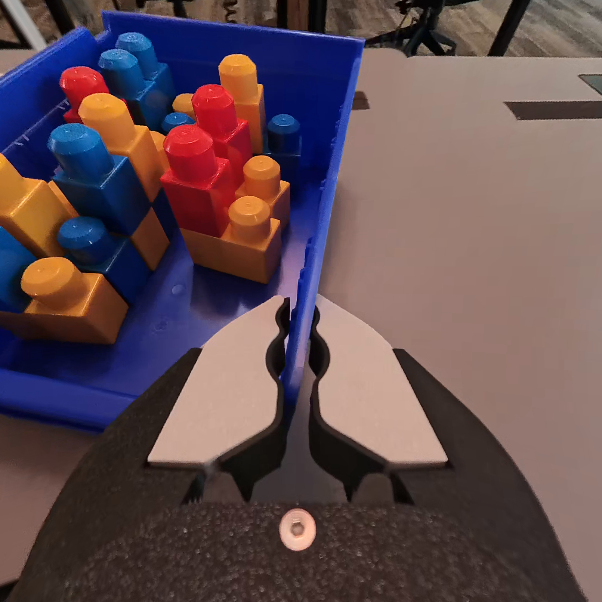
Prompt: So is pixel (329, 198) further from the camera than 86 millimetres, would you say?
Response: yes

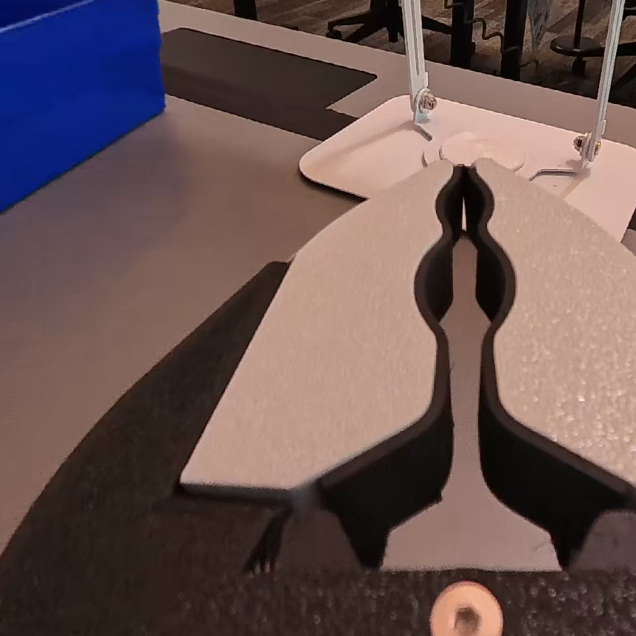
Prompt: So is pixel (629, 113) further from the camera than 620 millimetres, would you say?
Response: no

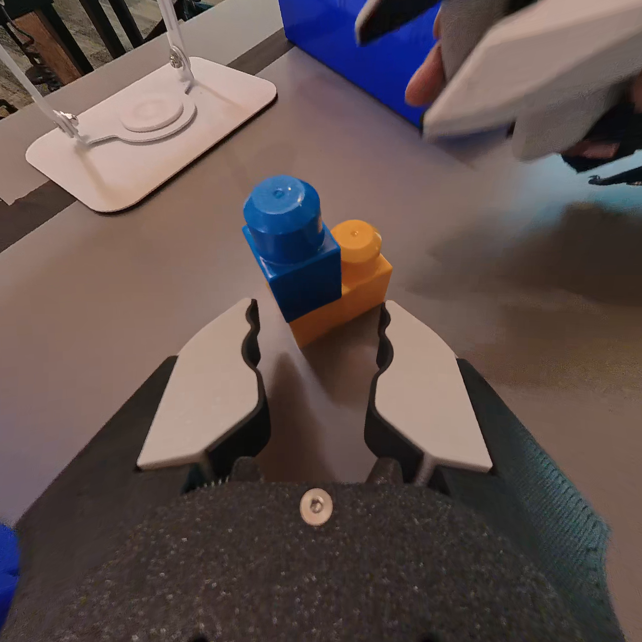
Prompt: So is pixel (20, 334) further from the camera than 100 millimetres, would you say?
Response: yes

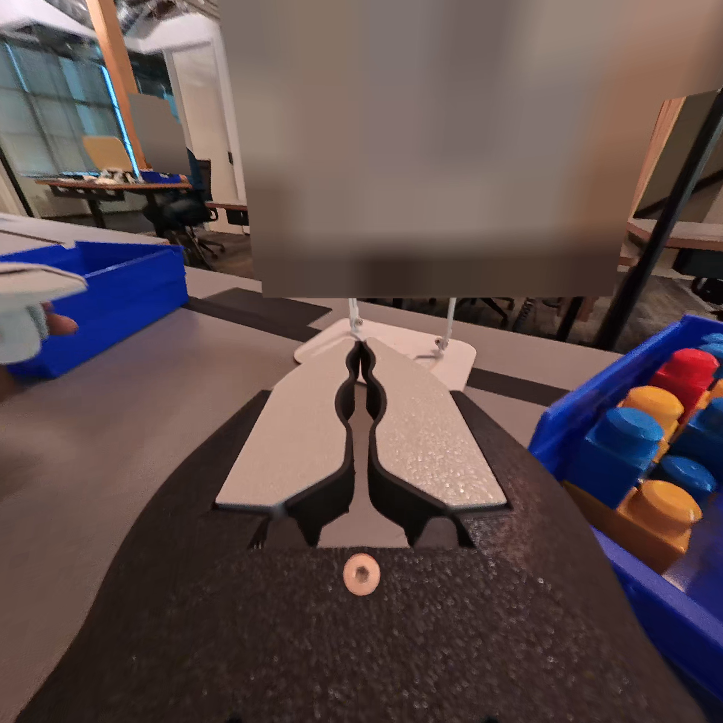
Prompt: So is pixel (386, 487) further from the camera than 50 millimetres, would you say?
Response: yes

